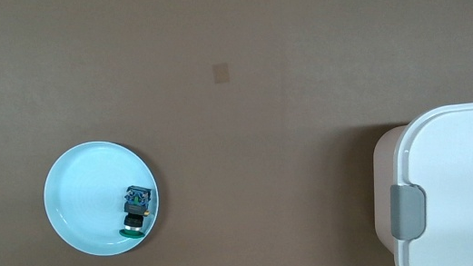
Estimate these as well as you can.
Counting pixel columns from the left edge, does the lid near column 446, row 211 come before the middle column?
no
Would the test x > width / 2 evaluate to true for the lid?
yes
